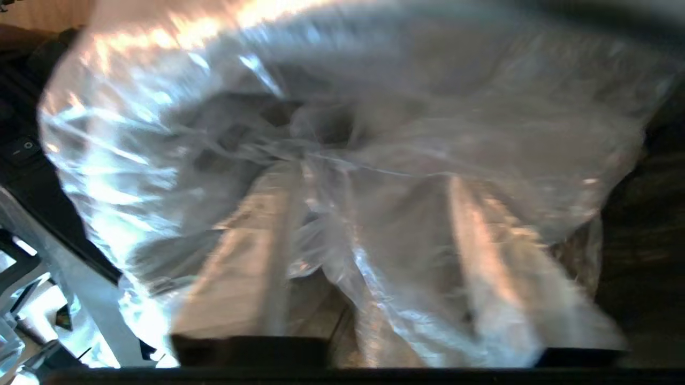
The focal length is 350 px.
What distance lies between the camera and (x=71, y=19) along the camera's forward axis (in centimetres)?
49.0

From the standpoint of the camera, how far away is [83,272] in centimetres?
35.5

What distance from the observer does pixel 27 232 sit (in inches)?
12.99

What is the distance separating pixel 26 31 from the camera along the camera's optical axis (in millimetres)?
447

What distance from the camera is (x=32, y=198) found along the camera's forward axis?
0.988 ft

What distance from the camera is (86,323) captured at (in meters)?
0.438

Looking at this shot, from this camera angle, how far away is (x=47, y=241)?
32.5 centimetres

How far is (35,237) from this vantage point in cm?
32.8

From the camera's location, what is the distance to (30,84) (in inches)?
13.80

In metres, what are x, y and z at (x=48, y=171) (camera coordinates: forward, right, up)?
(0.316, -0.271, 0.021)
